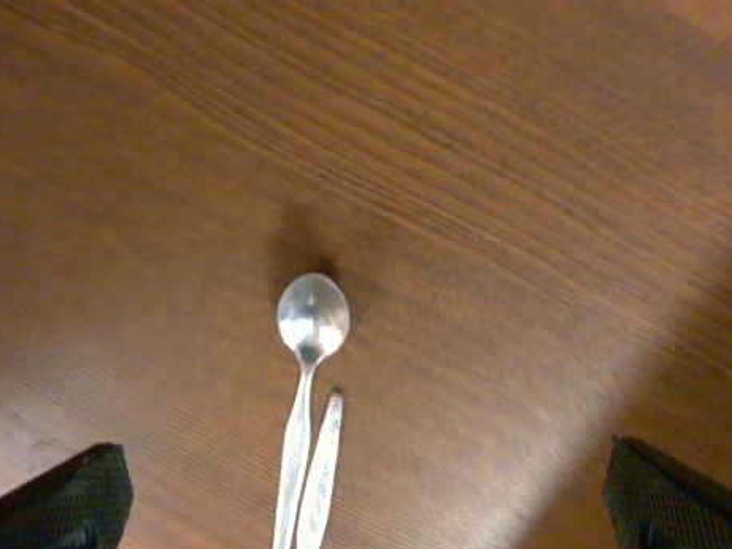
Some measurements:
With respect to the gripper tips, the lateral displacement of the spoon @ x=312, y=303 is 0.9 inches left.
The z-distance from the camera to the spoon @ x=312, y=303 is 7.6 inches.
